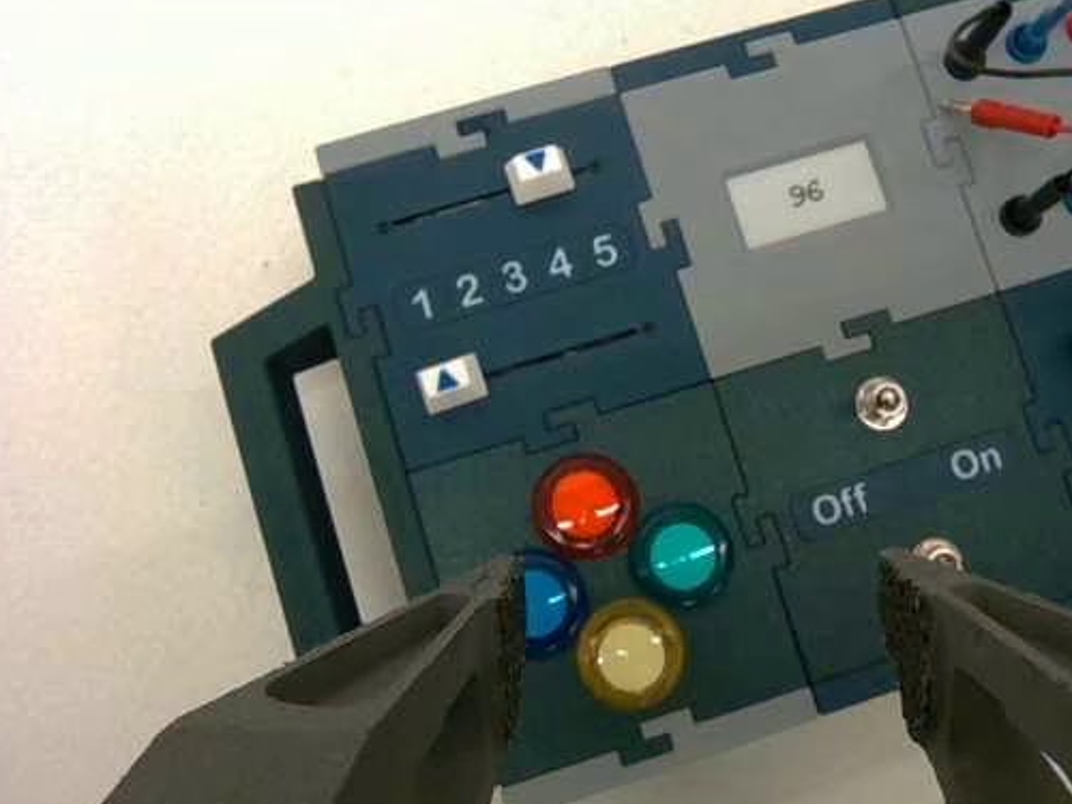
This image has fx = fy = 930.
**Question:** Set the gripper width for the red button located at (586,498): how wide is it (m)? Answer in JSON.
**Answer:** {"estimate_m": 0.031}

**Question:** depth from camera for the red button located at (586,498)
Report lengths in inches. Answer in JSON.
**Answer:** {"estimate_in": 11.1}

